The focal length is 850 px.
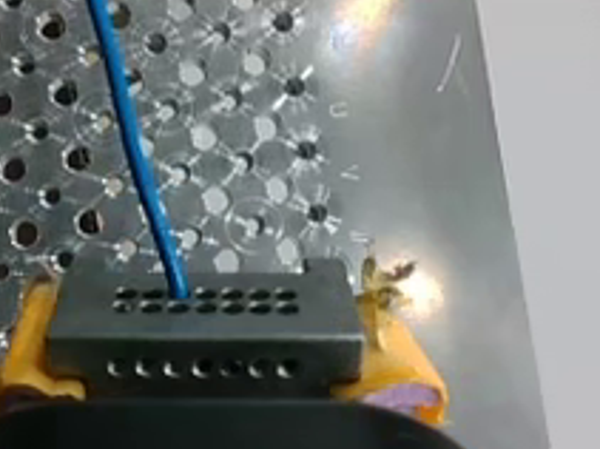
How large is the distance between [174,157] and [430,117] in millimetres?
83

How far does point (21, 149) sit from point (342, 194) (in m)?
0.101

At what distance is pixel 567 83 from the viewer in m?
0.298

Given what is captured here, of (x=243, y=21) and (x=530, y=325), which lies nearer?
(x=243, y=21)

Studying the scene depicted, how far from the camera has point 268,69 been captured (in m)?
0.269

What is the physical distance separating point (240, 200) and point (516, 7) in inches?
4.46

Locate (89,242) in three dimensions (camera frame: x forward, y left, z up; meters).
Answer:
(0.256, 0.064, -0.006)

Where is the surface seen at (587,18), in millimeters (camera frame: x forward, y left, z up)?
(300, -94, 68)

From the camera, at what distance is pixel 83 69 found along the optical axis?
257mm

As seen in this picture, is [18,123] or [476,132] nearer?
[18,123]

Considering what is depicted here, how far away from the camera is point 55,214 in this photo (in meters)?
0.254

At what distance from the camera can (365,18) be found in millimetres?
276

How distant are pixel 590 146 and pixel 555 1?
0.162 feet

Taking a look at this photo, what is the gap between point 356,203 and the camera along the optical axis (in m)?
0.274

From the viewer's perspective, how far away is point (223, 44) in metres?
0.266

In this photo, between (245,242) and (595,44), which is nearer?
(245,242)

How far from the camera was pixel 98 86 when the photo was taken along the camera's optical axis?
0.258 metres
